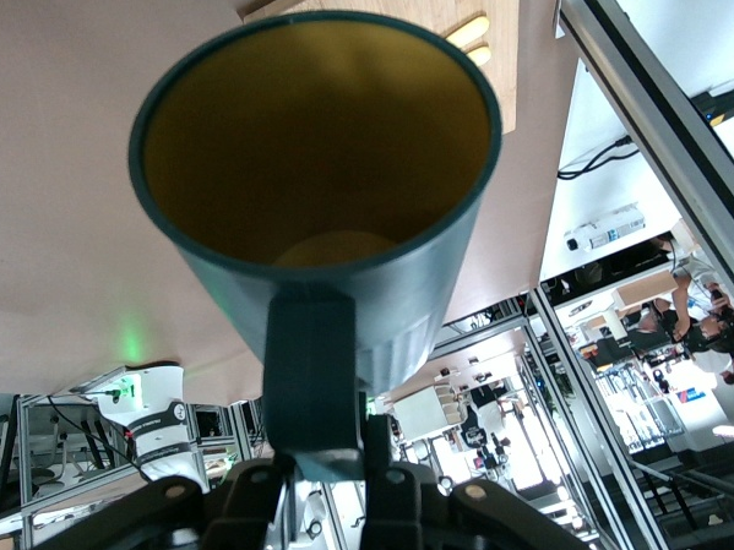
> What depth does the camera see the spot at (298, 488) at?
The camera is 13.1 cm from the spot at (298, 488).
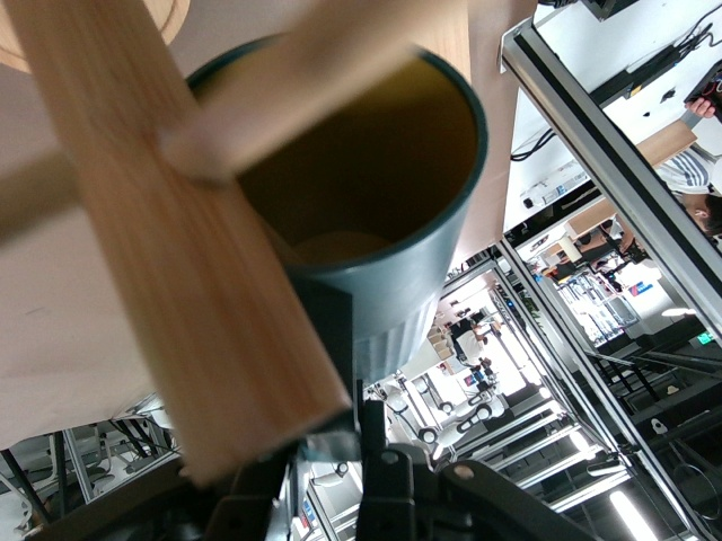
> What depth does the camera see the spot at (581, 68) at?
The camera is 74.0 cm from the spot at (581, 68).
